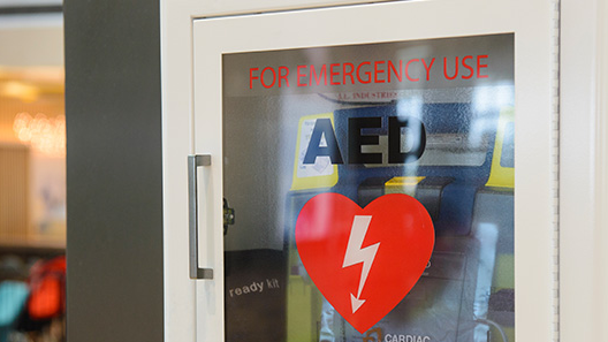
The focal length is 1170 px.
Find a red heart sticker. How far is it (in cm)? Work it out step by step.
Position in the image: (364, 252)
Endpoints: (297, 247), (430, 256)
Size in pixels = √((430 - 297)² + (256 - 247)²) = 133 px
Physical size ≈ 11.1 cm
Depth = focal length × physical size / size in pixels = 1170 × 11.1 / 133 = 97.6 cm
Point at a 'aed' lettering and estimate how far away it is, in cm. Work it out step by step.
Position in the image: (367, 138)
Endpoints: (309, 144), (426, 137)
Size in pixels = √((426 - 309)² + (144 - 137)²) = 117 px
Physical size ≈ 9.8 cm
Depth = focal length × physical size / size in pixels = 1170 × 9.8 / 117 = 98.0 cm
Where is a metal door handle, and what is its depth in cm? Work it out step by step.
Position in the image: (195, 214)
Endpoints: (195, 156), (197, 279)
Size in pixels = √((197 - 195)² + (279 - 156)²) = 123 px
Physical size ≈ 10.6 cm
Depth = focal length × physical size / size in pixels = 1170 × 10.6 / 123 = 100.8 cm
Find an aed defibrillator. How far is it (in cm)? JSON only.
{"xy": [455, 211], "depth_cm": 95.2}
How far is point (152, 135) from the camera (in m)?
1.25
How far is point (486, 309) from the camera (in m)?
0.94
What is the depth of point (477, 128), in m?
0.94
